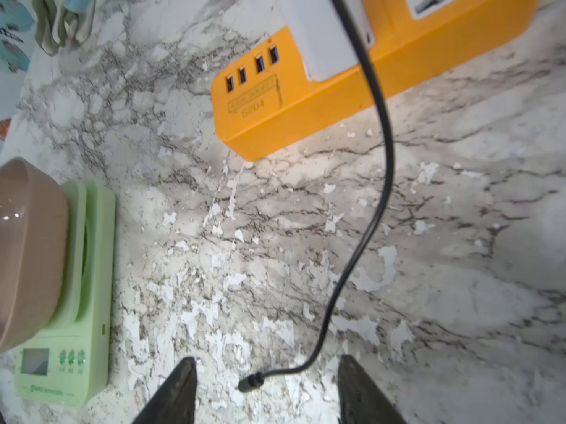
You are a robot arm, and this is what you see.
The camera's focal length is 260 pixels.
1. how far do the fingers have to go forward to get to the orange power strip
8.9 cm
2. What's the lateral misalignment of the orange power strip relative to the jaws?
0.5 cm to the right
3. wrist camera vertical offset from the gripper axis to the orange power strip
8.0 cm up
